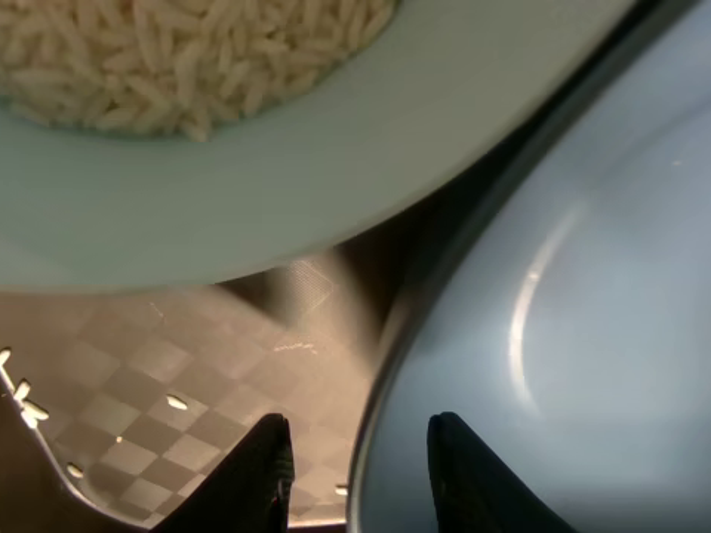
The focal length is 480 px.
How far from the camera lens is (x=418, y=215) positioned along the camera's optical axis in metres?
0.100

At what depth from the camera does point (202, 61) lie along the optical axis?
7.0cm

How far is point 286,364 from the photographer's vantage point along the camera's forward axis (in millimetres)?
121

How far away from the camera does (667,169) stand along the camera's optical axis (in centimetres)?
9.6

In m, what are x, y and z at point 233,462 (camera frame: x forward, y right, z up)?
(0.071, -0.018, -0.029)

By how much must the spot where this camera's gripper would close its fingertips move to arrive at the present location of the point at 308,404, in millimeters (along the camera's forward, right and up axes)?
(33, -12, -3)

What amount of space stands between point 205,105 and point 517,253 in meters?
0.069

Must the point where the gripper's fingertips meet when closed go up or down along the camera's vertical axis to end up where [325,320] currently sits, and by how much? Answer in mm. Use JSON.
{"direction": "up", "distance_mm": 21}

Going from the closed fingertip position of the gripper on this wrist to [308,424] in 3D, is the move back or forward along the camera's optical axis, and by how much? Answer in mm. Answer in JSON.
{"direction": "forward", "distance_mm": 37}

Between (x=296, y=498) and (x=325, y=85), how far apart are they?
0.125 metres

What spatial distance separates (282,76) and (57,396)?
0.102 metres

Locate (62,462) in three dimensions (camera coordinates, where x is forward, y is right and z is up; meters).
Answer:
(0.136, -0.083, -0.056)

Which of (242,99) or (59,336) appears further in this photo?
(59,336)

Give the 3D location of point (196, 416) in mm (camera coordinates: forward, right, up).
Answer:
(129, -42, -40)

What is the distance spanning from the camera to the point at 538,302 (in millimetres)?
110

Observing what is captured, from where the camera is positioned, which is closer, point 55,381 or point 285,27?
point 285,27

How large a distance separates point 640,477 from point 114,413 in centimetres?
15.4

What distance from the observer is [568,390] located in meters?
0.125

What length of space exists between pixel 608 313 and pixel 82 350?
4.94 inches

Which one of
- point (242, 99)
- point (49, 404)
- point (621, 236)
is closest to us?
point (242, 99)

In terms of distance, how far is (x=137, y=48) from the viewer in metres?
0.070

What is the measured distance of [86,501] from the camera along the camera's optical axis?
0.145m

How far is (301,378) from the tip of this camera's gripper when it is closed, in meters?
0.032

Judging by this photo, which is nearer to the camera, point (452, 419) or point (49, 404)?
point (452, 419)

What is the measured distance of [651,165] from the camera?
0.096 m

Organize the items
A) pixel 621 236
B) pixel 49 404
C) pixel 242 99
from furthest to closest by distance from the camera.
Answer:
1. pixel 49 404
2. pixel 621 236
3. pixel 242 99

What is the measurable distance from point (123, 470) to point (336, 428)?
0.209ft
